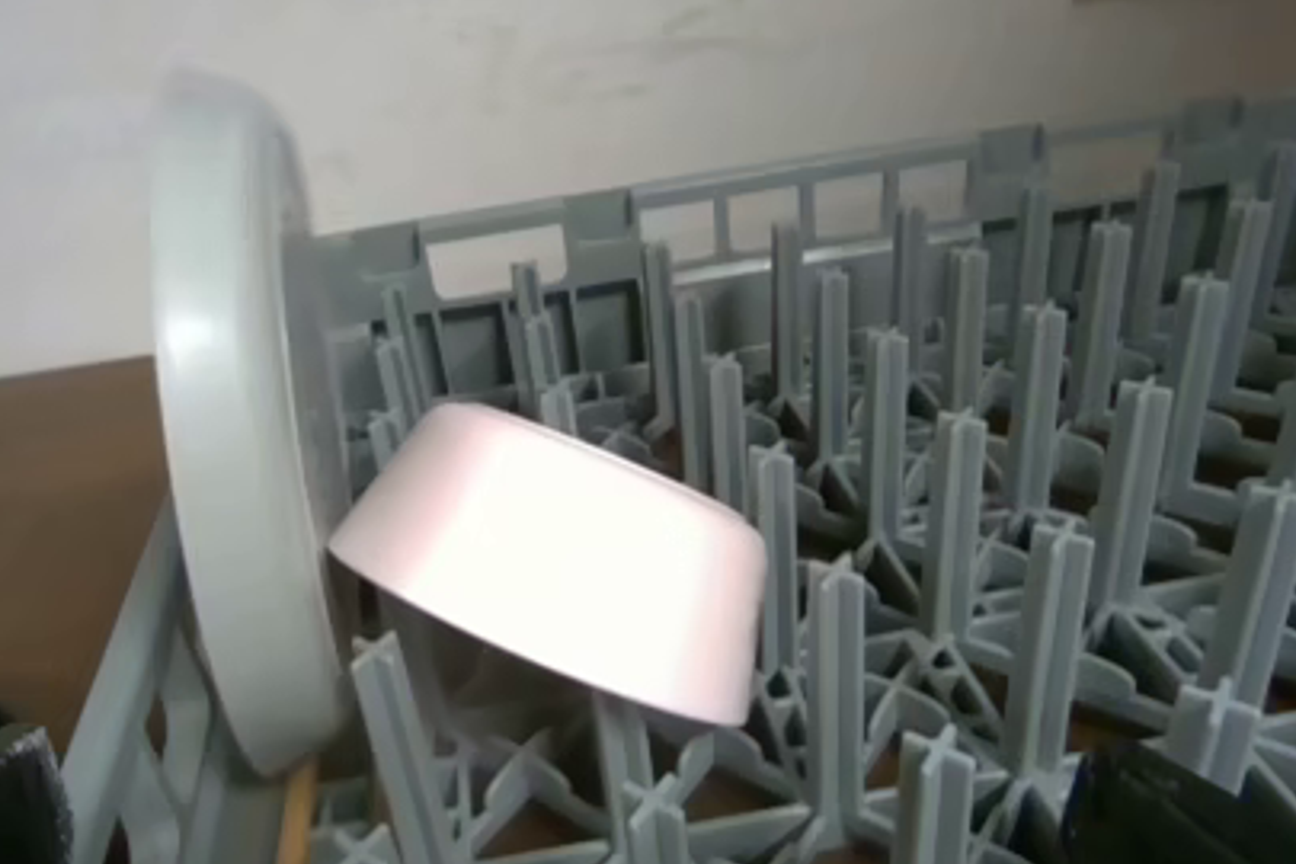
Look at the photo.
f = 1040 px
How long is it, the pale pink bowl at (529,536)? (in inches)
about 3.9 in

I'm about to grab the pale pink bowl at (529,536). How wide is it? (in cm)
about 5.2 cm

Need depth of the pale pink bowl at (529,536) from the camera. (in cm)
about 23.6 cm

